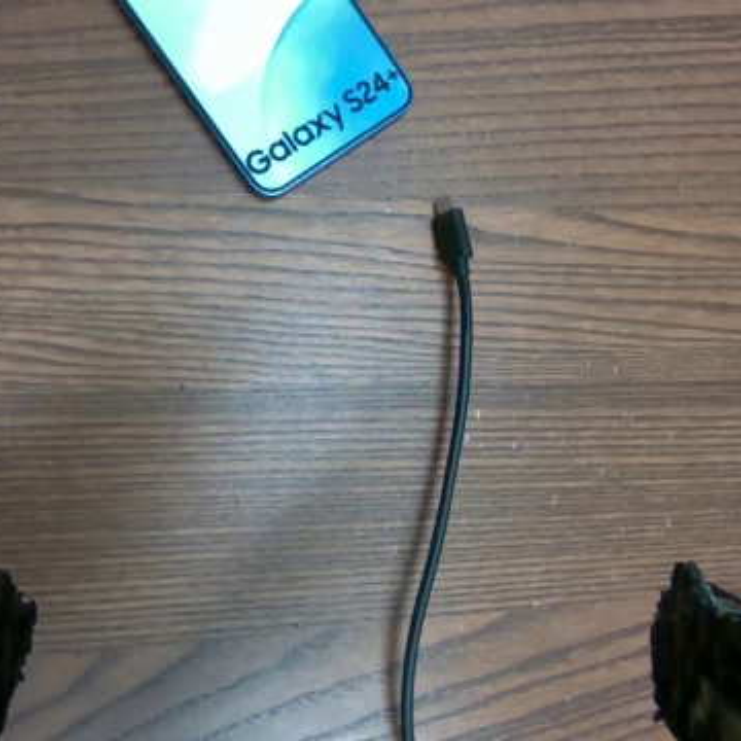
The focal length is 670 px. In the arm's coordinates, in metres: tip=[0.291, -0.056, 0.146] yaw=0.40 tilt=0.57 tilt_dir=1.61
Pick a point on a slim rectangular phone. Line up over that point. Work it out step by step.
Slim rectangular phone: at (280, 64)
Where the gripper would land: (253, 490)
Error right in the picture ≈ 0.006 m
Error up in the picture ≈ 0.158 m
Picture right, in the arm's axes = (cos(yaw), sin(yaw)) = (cos(0.40), sin(0.40)) = (0.921, 0.389)
Picture up, in the arm's axes = (-sin(yaw), cos(yaw)) = (-0.389, 0.921)
Move = error right × picture right + error up × picture up = 0.006 × (0.921, 0.389) + 0.158 × (-0.389, 0.921) = (-0.056, 0.148) m
New position = tip + move = (0.291, -0.056) + (-0.056, 0.148) = (0.235, 0.092) m
Length of the move = √((-0.056)² + 0.148²) = 0.158 m
Lined up before moving (within 0.02 m)? 0.158 ≥ 0.02, so no
